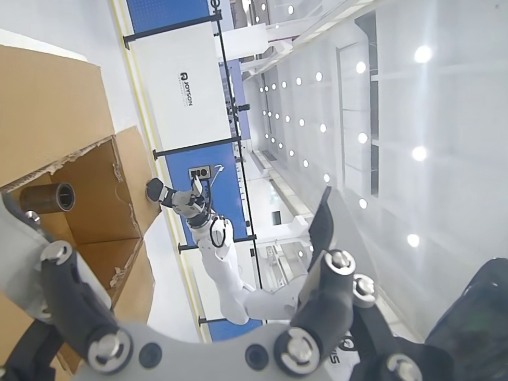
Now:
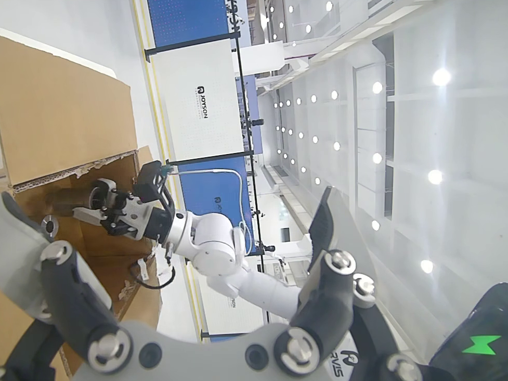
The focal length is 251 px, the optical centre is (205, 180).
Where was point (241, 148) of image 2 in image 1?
[228, 134]
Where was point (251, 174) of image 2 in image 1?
[239, 160]
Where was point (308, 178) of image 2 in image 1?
[296, 161]
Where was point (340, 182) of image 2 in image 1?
[328, 163]
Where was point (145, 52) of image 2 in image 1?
[123, 39]
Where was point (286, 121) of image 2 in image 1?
[272, 105]
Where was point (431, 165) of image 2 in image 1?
[415, 143]
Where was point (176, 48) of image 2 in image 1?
[155, 33]
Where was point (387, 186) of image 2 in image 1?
[373, 164]
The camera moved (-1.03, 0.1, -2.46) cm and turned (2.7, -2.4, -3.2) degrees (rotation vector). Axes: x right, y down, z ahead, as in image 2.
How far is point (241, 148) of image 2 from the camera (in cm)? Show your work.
Match in image 1: (228, 134)
Lens distortion: small
With the camera's turn undone = (228, 134) rotated by (-2.7, 2.4, 3.2) degrees = (241, 148)
Disparity in x = 241 − 241 = 0 px, too small to triangulate
Depth ≈ 317.8 cm
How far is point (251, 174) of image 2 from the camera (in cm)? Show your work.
Match in image 1: (239, 160)
Lens distortion: small
With the camera's turn undone = (239, 160) rotated by (-2.7, 2.4, 3.2) degrees = (250, 174)
Disparity in x = 250 − 251 = -1 px, too small to triangulate
Depth ≈ 333.9 cm
